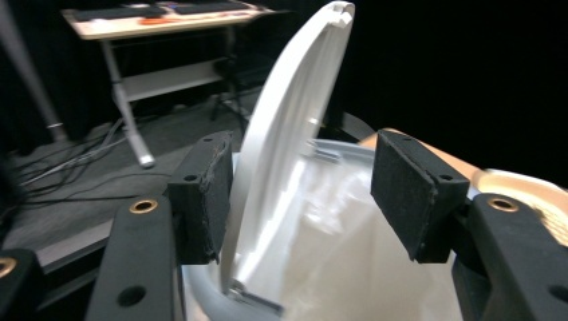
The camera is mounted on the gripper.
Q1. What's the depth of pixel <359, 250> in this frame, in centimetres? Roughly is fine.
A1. It's roughly 28 centimetres from the lens.

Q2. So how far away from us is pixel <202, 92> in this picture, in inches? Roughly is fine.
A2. Roughly 91 inches.

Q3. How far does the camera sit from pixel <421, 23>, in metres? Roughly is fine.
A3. Around 1.19 metres.

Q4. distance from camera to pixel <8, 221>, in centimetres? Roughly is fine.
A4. Close to 131 centimetres.

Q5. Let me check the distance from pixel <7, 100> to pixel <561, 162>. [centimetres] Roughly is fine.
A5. Roughly 253 centimetres.

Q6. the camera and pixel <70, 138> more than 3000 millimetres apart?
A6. No.

